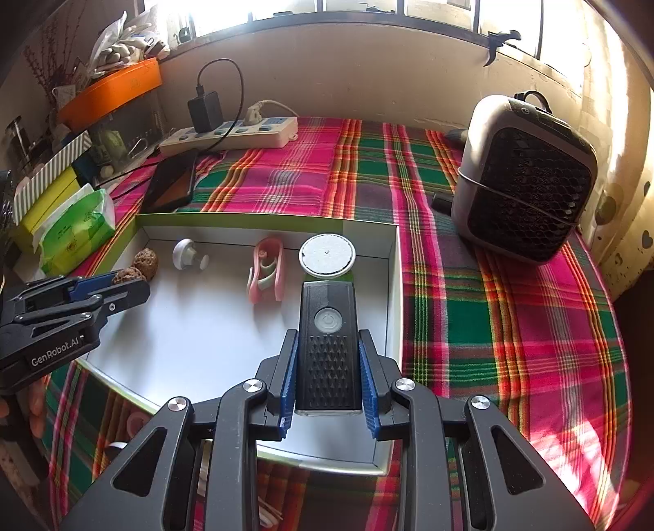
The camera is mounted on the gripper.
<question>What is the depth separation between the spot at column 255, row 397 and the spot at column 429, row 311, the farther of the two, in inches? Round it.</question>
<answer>3 inches.</answer>
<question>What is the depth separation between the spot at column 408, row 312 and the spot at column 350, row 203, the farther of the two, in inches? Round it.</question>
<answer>3 inches.</answer>
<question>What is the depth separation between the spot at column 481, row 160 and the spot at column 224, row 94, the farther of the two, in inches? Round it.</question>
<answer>10 inches.</answer>
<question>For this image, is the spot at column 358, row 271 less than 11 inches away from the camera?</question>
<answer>Yep.</answer>
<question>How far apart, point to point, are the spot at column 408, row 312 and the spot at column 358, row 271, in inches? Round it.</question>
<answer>It's about 2 inches.</answer>
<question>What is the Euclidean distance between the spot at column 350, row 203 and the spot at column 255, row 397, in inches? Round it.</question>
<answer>8 inches or so.</answer>
